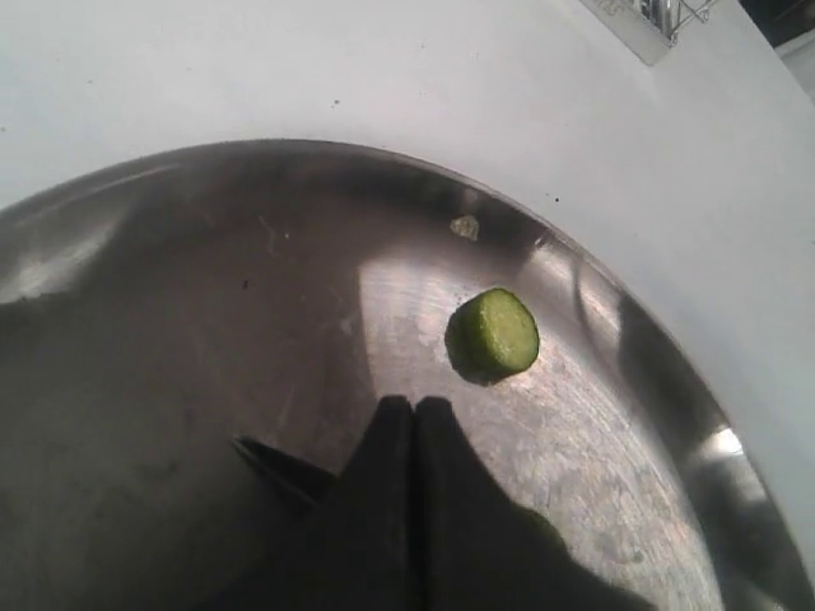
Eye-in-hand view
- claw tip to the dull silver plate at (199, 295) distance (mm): 54
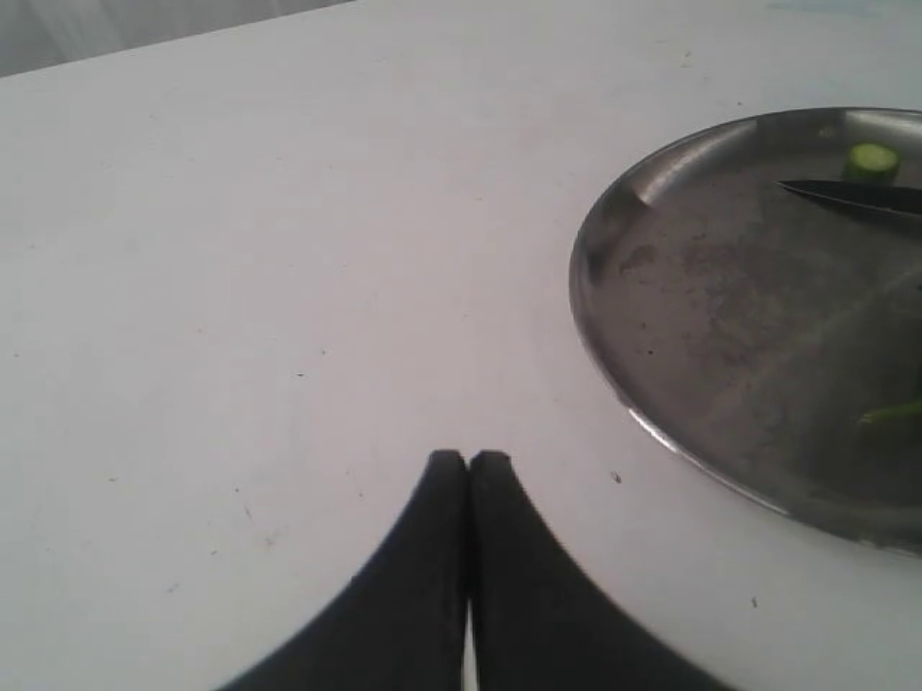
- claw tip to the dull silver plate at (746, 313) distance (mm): 228
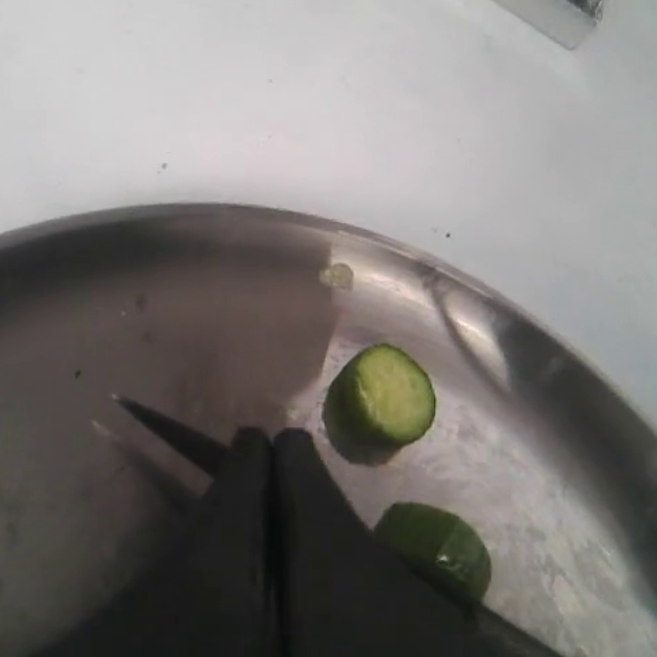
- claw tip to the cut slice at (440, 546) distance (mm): 46
